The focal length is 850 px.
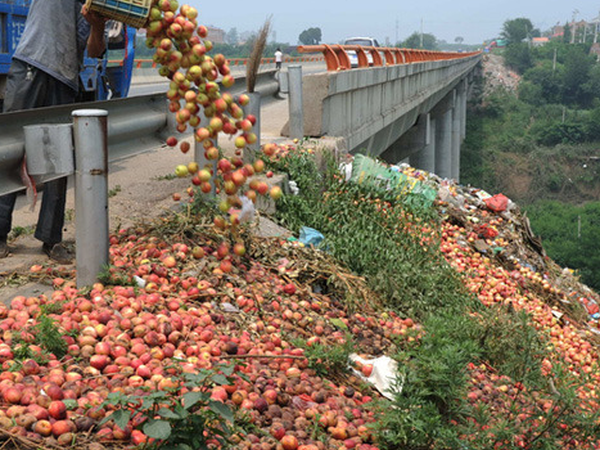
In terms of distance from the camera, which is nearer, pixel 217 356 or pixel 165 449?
pixel 165 449

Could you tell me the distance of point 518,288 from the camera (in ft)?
25.7

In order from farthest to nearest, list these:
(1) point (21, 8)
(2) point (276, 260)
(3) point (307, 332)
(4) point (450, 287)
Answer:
(1) point (21, 8) > (4) point (450, 287) > (2) point (276, 260) > (3) point (307, 332)

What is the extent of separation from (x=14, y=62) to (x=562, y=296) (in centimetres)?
578

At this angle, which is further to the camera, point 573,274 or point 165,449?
point 573,274

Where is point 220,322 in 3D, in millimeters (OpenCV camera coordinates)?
(-373, 452, 3927)

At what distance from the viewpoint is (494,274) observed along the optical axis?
7759mm

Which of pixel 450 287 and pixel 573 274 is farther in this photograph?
pixel 573 274

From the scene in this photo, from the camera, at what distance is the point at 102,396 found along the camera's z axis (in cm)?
283

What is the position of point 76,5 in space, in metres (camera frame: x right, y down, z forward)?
(-1.27, -1.24, 4.78)

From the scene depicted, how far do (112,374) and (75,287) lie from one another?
3.18 ft

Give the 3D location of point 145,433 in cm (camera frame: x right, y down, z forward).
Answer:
(-46, 62, 247)

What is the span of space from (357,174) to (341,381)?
4395 millimetres

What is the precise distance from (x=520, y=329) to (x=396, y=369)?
1.50m

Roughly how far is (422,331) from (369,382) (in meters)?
0.64

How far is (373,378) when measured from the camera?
3925mm

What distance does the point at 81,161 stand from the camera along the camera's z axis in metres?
3.73

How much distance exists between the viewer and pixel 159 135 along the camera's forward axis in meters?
5.12

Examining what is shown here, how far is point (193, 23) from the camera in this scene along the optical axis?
454cm

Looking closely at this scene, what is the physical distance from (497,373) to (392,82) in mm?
11573

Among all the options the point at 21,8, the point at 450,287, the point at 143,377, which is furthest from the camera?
the point at 21,8

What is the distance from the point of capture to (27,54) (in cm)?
465

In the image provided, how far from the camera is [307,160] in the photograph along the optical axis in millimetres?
6956
